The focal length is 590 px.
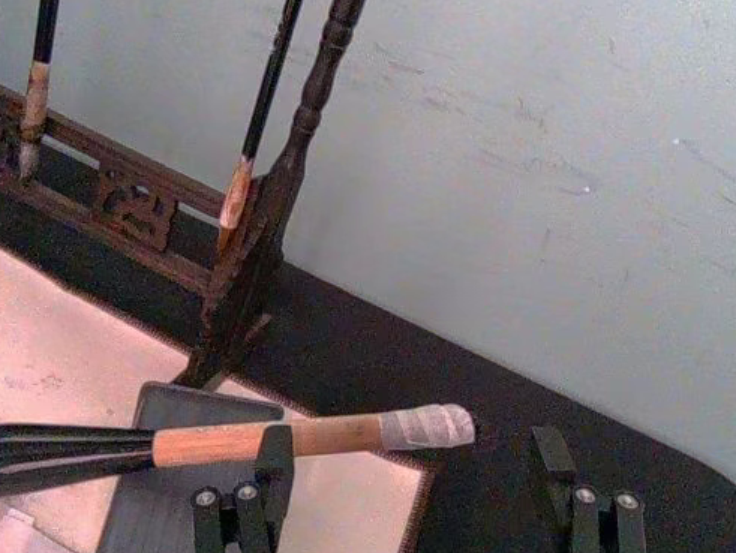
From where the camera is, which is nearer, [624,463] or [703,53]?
[703,53]

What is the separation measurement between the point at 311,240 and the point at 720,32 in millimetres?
320

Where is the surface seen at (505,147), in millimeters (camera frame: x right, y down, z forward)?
(98, -91, 413)

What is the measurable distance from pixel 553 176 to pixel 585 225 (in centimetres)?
4.3

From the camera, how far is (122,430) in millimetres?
218

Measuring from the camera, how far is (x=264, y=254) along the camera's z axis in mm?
302

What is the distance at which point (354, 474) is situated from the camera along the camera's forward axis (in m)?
0.319

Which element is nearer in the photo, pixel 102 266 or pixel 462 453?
pixel 462 453

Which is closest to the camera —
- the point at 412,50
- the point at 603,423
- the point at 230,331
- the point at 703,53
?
the point at 230,331

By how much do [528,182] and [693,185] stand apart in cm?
10.8

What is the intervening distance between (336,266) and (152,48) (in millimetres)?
227

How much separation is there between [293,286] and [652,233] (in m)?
0.267

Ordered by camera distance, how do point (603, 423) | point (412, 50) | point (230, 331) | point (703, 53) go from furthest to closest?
point (603, 423)
point (412, 50)
point (703, 53)
point (230, 331)

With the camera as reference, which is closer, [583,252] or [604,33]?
[604,33]

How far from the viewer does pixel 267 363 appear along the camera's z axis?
376 mm

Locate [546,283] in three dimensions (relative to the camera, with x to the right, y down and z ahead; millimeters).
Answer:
(135, 6, 442)

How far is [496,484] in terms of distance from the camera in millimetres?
353

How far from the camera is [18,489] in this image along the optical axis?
0.208 metres

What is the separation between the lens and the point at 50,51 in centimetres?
29.5

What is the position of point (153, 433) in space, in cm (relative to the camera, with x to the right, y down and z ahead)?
(-7.8, 5.7, 21.7)

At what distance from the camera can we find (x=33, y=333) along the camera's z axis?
32.7 centimetres

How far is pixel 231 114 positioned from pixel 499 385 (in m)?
0.297

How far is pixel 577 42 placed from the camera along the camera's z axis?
0.373 meters
